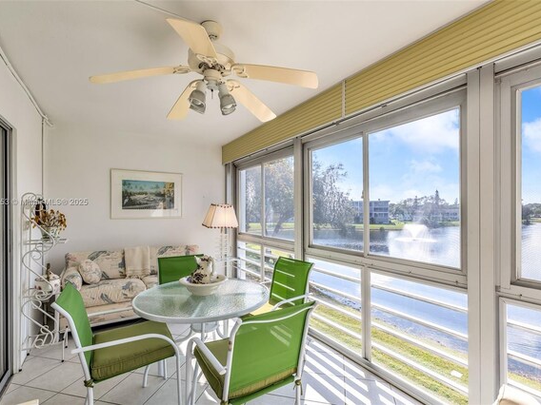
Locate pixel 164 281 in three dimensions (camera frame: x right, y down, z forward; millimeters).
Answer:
(-1015, 761, 2580)

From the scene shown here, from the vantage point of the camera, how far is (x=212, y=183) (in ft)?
15.7

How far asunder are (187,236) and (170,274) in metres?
1.97

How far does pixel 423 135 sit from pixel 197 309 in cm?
208

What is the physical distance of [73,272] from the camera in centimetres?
315

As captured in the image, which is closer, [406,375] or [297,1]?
[297,1]

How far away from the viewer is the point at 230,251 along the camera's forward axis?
15.9 ft

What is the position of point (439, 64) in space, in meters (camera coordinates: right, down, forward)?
(1.07, -0.88, 1.71)

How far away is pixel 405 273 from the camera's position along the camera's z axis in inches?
82.6

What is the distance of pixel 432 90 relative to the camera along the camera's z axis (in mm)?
1906

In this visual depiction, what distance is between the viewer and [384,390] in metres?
2.09

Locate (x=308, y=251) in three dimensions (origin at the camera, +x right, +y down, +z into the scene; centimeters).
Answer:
(43, 57, 311)

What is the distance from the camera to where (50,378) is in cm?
224

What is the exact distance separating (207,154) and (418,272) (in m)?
3.78

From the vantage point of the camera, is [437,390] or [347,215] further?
[347,215]

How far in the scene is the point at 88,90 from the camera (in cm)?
261

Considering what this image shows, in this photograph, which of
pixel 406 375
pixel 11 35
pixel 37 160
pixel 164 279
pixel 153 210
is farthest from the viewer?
pixel 153 210

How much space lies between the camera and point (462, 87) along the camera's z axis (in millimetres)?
1745

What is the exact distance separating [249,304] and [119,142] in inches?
135

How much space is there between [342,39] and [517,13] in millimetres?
894

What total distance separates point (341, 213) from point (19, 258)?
9.78 ft

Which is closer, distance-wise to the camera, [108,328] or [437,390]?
[437,390]

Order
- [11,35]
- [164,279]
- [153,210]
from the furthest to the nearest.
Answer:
[153,210] > [164,279] > [11,35]
